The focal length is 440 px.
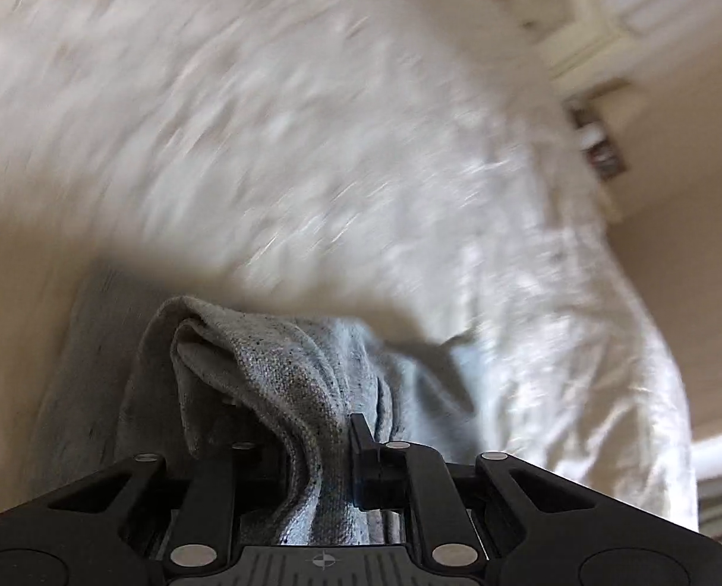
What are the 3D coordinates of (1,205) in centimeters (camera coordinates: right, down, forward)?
(-19.9, -5.5, 18.4)

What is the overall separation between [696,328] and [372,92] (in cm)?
157.3

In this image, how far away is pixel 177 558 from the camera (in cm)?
5.5

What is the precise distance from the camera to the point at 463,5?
1.093m

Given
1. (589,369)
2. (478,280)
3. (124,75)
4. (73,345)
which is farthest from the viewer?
(589,369)

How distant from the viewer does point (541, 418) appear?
478 millimetres

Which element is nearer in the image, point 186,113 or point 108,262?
point 108,262

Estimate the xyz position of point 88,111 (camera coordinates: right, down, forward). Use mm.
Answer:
(-183, -131, 245)

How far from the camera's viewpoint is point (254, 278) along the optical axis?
28.9cm

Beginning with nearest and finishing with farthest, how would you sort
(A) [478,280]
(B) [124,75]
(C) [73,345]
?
(C) [73,345], (B) [124,75], (A) [478,280]

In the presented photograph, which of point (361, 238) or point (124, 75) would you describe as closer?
point (124, 75)

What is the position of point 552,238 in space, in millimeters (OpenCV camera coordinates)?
(339, -99, 728)

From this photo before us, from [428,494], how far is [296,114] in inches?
15.10

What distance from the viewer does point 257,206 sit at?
1.035ft

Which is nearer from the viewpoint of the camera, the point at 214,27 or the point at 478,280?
the point at 214,27

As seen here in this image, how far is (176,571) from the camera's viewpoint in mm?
53

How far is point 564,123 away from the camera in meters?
1.291

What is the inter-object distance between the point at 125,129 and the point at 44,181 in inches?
2.93

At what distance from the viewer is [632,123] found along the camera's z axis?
1630 mm

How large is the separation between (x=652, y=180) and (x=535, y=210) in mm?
1631

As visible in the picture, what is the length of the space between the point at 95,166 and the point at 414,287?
0.285 meters

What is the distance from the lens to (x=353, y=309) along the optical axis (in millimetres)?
340

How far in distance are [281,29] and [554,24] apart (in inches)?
61.67
